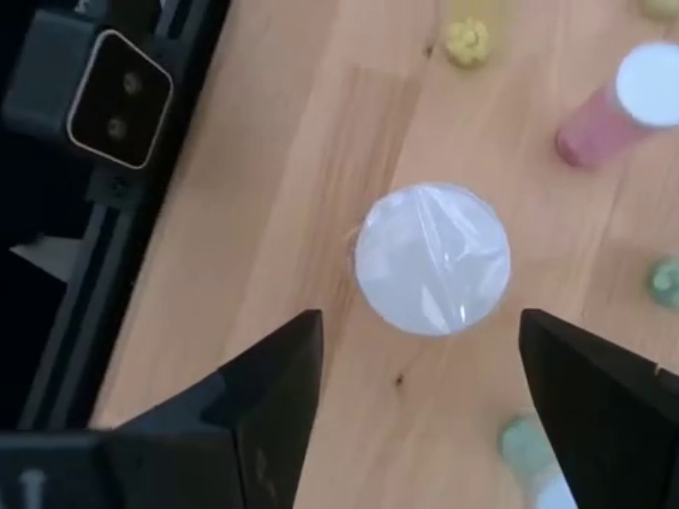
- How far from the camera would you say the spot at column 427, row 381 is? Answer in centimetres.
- 20 centimetres
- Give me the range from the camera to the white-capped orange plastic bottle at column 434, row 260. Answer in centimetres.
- 13 centimetres
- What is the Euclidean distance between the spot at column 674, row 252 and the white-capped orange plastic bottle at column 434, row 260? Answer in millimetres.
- 128 millimetres
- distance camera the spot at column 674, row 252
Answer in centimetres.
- 18 centimetres
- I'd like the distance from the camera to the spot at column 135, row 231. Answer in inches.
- 8 inches
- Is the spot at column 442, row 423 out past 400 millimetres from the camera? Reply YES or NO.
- NO
